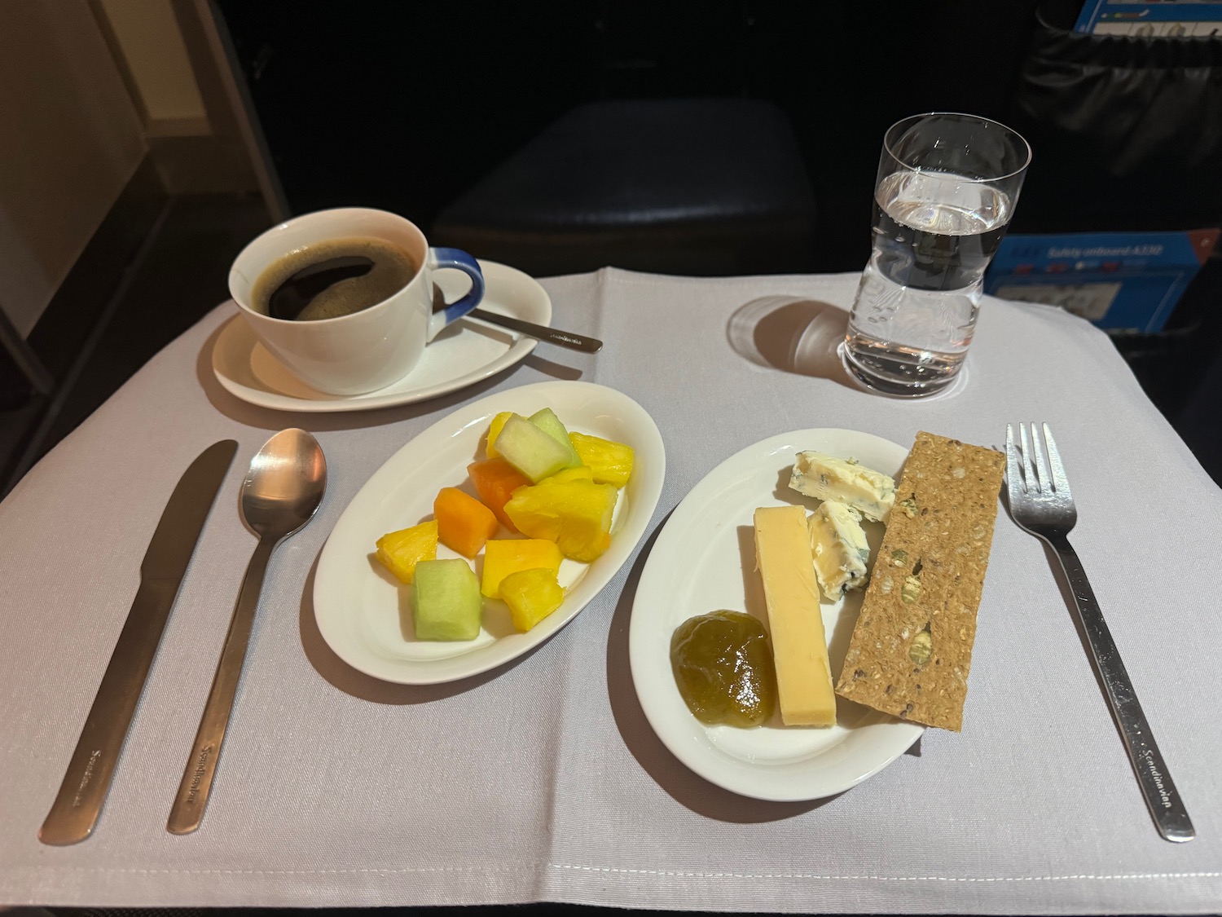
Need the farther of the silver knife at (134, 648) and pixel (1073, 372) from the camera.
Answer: pixel (1073, 372)
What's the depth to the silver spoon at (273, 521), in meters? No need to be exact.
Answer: about 0.35 m
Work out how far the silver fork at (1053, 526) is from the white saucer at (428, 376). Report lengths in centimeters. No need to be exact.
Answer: about 28 cm
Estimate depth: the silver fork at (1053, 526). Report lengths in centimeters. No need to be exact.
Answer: about 34 cm
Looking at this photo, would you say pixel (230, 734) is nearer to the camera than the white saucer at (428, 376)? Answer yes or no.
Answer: yes
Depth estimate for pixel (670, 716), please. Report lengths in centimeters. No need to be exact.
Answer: about 28 cm
